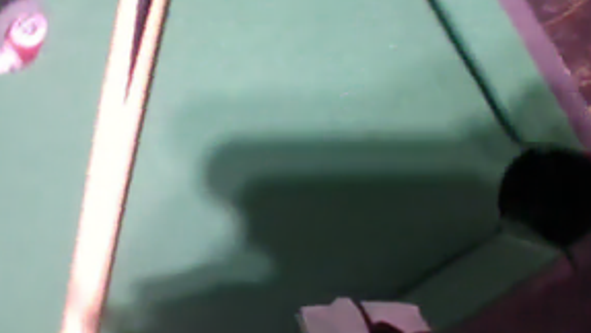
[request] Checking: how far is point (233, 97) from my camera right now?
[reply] 0.363 m
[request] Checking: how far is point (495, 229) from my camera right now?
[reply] 0.391 m
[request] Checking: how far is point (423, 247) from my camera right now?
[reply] 0.387 m
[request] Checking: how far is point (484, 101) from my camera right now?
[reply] 0.384 m
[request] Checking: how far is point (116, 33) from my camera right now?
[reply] 0.326 m
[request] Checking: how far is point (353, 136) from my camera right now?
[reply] 0.376 m
